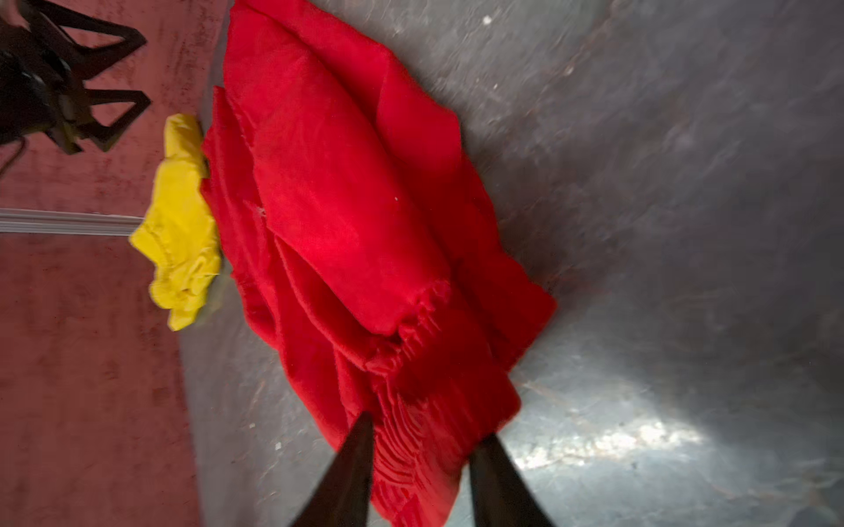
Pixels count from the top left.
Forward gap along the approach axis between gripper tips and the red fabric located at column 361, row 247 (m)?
0.086m.

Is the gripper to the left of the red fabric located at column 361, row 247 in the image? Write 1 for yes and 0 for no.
0

